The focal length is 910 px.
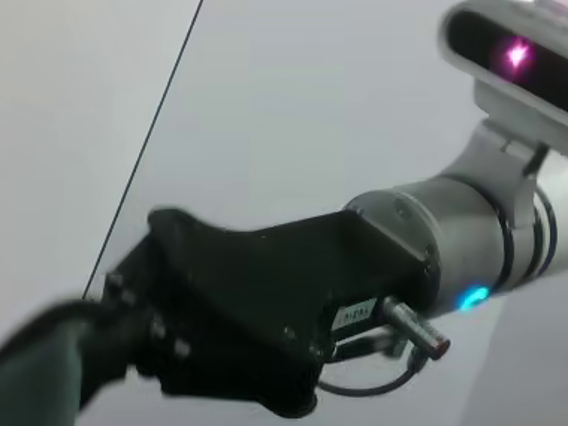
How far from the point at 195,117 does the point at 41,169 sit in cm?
18.9

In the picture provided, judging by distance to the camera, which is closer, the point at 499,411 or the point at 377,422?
the point at 377,422

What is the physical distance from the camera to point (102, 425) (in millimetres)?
857

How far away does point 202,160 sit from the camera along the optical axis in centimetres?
89.7

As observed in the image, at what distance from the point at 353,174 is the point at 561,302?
619 mm

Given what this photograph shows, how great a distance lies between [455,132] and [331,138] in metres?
0.12

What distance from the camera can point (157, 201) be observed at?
891 millimetres

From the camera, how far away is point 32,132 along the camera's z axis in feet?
2.44

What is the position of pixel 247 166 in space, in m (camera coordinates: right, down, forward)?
(-0.036, -0.045, 0.892)

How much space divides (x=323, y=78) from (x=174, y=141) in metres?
0.16

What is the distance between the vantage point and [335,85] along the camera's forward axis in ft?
2.96

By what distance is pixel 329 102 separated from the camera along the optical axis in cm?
89.9

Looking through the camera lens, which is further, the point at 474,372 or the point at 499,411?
the point at 499,411

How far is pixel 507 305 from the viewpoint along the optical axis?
1.39m

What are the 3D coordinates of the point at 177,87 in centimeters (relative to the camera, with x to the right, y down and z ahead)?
(-10.7, -12.5, 91.1)

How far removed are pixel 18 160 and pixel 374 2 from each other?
39.0 centimetres

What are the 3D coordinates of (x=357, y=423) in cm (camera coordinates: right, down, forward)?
(6.8, 19.3, 83.1)

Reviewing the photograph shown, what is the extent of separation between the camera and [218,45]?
91.9 centimetres

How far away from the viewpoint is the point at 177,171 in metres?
0.90

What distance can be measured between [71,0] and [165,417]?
1.271ft
